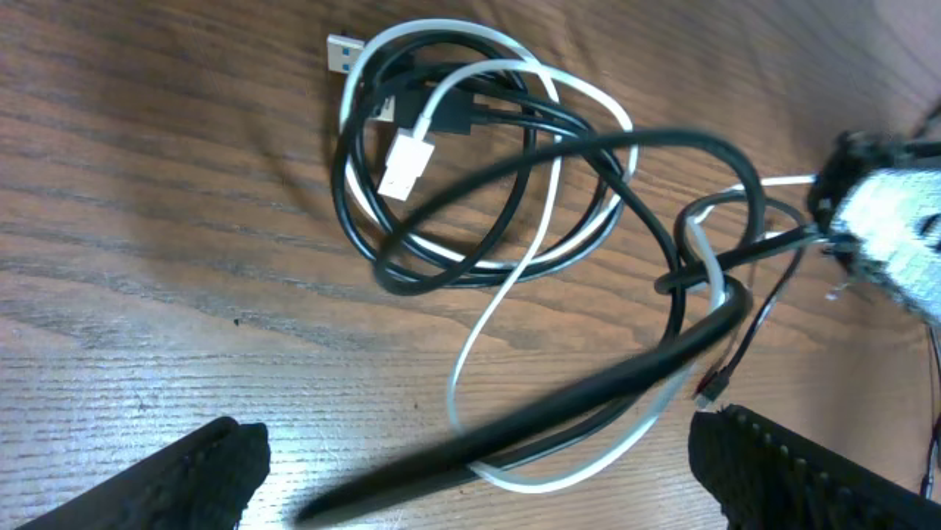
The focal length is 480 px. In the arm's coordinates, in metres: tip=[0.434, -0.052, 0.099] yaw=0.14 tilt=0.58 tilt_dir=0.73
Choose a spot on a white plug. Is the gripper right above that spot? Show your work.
White plug: pixel (409, 152)
Spot straight below the gripper: (343, 316)
Error right in the picture: about 0.023 m
Error up in the picture: about 0.062 m
Picture right, in the arm's axes = (cos(yaw), sin(yaw)) = (cos(0.14), sin(0.14)) = (0.990, 0.140)
Picture up, in the arm's axes = (-sin(yaw), cos(yaw)) = (-0.140, 0.990)
Move = error right * picture right + error up * picture up = 0.023 * (0.990, 0.140) + 0.062 * (-0.140, 0.990) = (0.014, 0.065) m
Goal = tip + move = (0.434, -0.052) + (0.014, 0.065) = (0.448, 0.013) m
Length of the move = sqrt(0.014^2 + 0.065^2) = 0.066 m
Lined up (within 0.02 m)? 0.066 >= 0.02, so no
